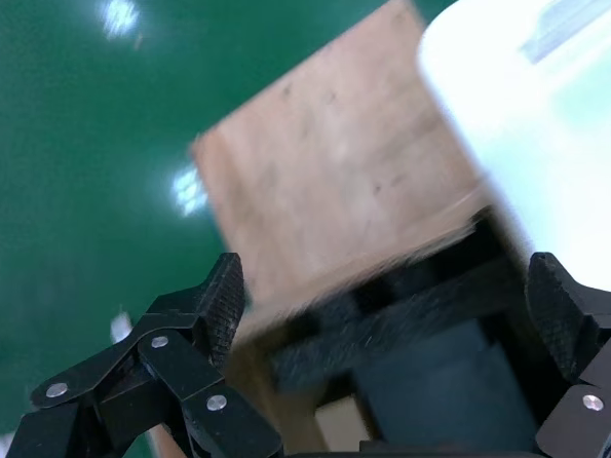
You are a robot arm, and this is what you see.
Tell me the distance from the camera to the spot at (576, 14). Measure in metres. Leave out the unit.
0.342

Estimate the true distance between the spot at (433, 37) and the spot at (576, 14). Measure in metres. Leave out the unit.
0.123

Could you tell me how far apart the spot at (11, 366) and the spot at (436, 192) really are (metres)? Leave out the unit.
0.625

